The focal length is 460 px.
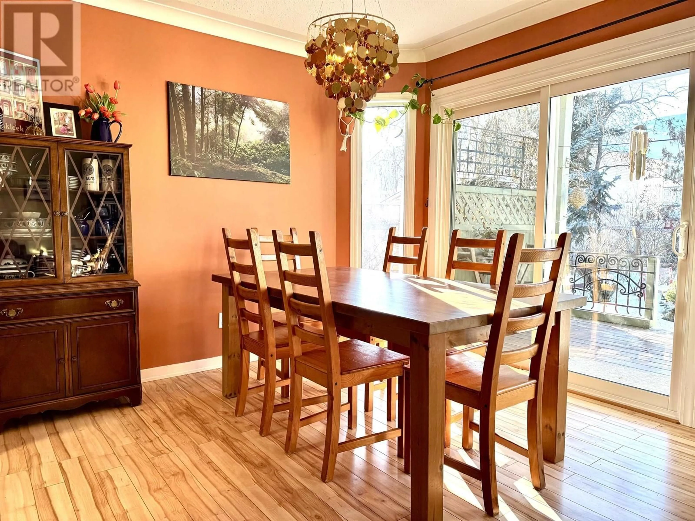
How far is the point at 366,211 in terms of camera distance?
4332 millimetres

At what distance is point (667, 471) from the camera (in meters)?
2.13

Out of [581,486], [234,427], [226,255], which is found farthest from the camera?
[226,255]

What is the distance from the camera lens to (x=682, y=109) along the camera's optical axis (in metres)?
2.65

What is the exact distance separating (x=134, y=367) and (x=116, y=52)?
84.3 inches

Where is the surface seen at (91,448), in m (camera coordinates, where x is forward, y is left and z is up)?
(2.36, 1.33, -0.98)

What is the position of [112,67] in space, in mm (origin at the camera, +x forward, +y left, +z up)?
(3125, 1611, 1324)

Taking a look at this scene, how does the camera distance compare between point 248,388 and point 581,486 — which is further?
point 248,388

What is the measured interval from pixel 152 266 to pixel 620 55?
344 centimetres

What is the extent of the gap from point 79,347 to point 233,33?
8.46 ft

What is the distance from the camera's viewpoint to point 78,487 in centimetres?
200

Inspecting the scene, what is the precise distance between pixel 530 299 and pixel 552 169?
1.62m

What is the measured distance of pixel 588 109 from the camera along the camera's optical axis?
3.10 metres

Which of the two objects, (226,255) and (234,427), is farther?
(226,255)

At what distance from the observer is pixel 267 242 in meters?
3.54

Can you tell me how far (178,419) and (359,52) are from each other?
7.48ft

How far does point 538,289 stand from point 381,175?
268 centimetres

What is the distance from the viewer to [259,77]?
379 centimetres

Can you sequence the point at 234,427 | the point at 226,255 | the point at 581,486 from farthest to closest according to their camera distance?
the point at 226,255 > the point at 234,427 > the point at 581,486

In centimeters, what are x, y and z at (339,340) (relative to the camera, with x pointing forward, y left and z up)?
(363, 6, -64)

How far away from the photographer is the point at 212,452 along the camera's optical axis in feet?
7.57

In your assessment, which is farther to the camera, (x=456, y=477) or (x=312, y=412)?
(x=312, y=412)

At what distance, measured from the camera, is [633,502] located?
1.89 m
